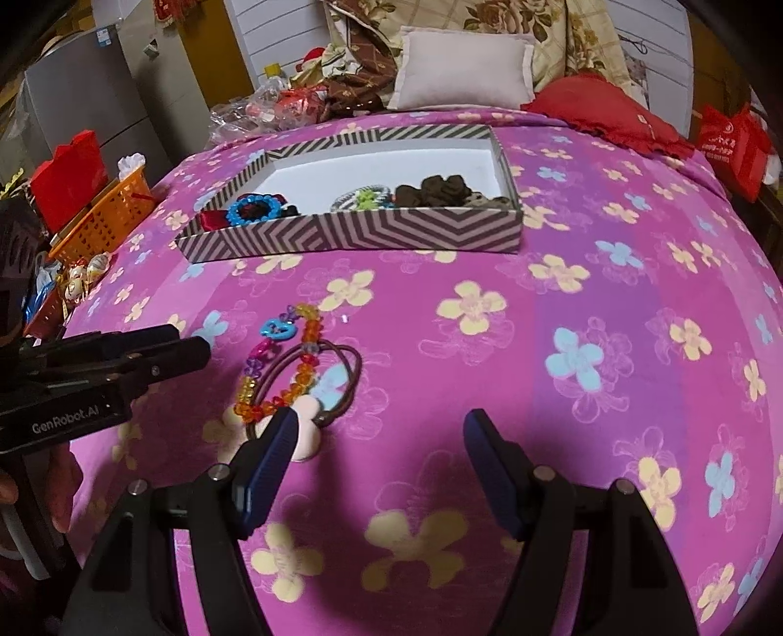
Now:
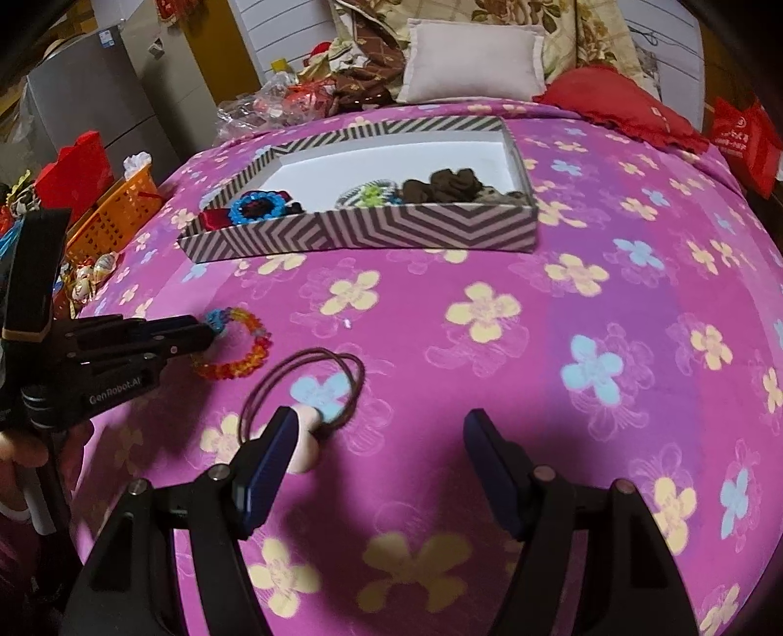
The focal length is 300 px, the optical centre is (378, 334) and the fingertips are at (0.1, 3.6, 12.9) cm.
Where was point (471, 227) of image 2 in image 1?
[460, 229]
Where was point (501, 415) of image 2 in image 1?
[491, 400]
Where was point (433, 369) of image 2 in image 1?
[426, 359]
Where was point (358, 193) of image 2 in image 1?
[353, 197]
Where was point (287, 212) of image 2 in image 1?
[283, 214]
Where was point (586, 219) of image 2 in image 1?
[569, 222]
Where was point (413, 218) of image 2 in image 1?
[406, 221]
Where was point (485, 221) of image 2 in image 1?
[473, 224]
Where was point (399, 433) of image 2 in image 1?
[396, 418]
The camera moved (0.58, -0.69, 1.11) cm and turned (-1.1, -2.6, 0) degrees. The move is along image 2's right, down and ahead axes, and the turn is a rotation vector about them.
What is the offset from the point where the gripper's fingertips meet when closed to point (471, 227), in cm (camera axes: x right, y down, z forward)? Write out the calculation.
In image 1: (460, 229)
Lens distortion: small
Corrected for the turn = (460, 229) rotated by (1.1, 2.6, 0) degrees = (475, 221)
Disparity in y = 221 - 227 = -6 px, too small to triangulate
Depth by eye ~ 17.3 cm
Right of the camera ~ 5.9 cm
Down from the camera ~ -6.7 cm
From the fingertips = (right, down, depth) - fingertips = (5.9, -6.7, 17.3) - (0.1, 3.6, 12.9) = (5.8, -10.3, 4.4) cm
If I closed now, would that point be between the fingertips? no
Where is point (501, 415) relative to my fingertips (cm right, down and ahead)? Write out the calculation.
In image 1: (491, 400)
Lens distortion: too large to triangulate
Depth by eye ~ 12.4 cm
Right of the camera ~ 5.6 cm
Down from the camera ~ 3.6 cm
From the fingertips = (right, down, depth) - fingertips = (5.6, 3.6, 12.4) - (0.1, 3.6, 12.9) = (5.5, 0.0, -0.5) cm
If I closed now, would that point be between the fingertips? no
